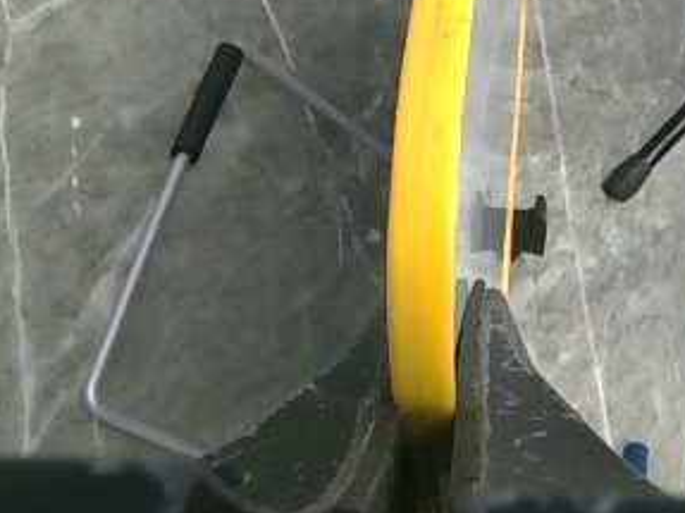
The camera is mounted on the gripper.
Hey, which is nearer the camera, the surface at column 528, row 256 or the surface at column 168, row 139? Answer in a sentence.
Between the surface at column 528, row 256 and the surface at column 168, row 139, the one more in the foreground is the surface at column 168, row 139.
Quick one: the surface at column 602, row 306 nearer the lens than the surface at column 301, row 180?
no
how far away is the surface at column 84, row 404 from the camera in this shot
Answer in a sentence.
The image puts the surface at column 84, row 404 at a depth of 29.6 centimetres.
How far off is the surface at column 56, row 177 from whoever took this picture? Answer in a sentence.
From where the picture was taken, the surface at column 56, row 177 is about 31.2 centimetres away.
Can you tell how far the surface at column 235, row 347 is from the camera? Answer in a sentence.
The surface at column 235, row 347 has a depth from the camera of 33.6 centimetres.
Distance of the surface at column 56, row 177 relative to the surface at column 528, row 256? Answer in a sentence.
The straight-line distance between the surface at column 528, row 256 and the surface at column 56, row 177 is 23.3 centimetres.
